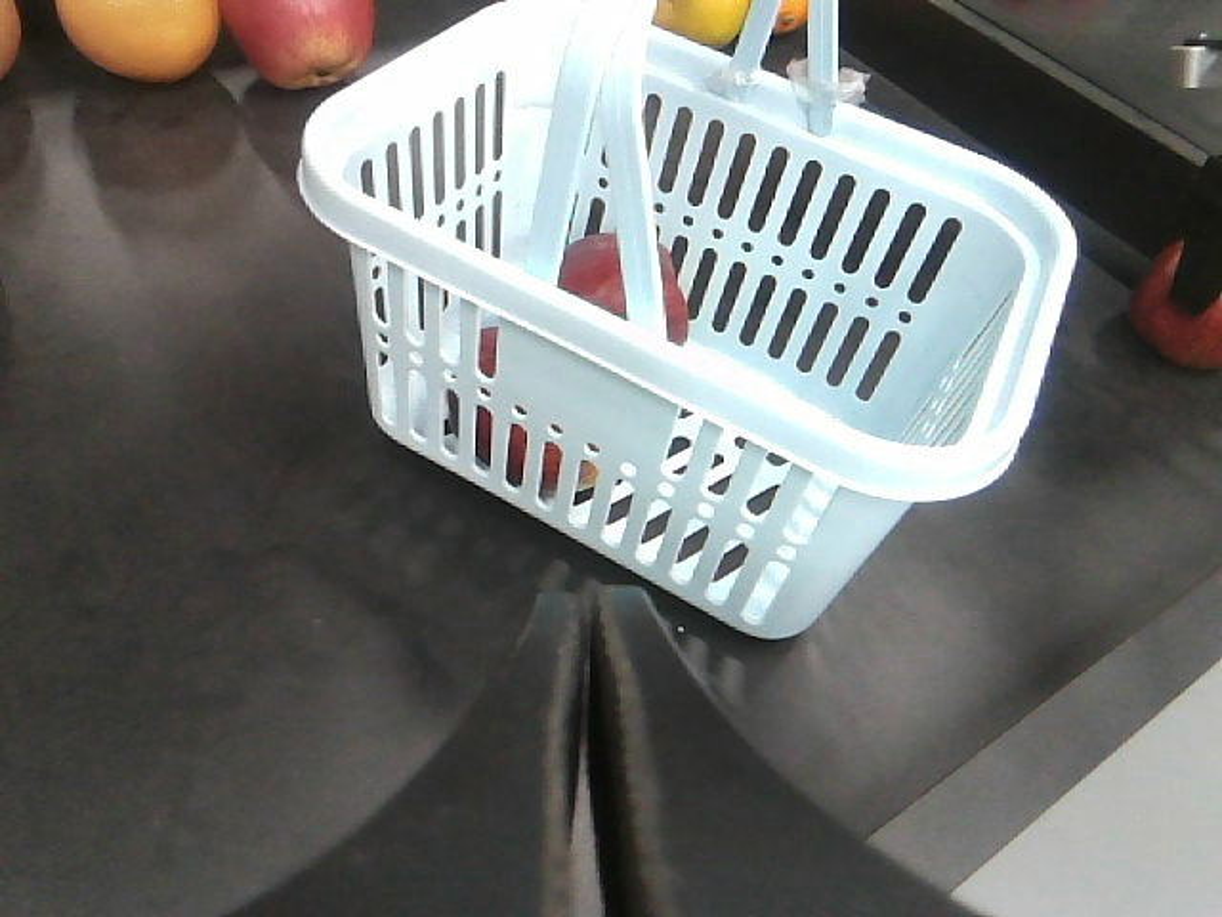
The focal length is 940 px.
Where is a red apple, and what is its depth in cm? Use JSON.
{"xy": [1186, 335], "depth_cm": 56.2}
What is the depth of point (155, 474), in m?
0.413
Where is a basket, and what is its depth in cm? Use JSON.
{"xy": [825, 268], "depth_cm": 45.2}
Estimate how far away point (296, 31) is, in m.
0.586
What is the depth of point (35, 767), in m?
0.327
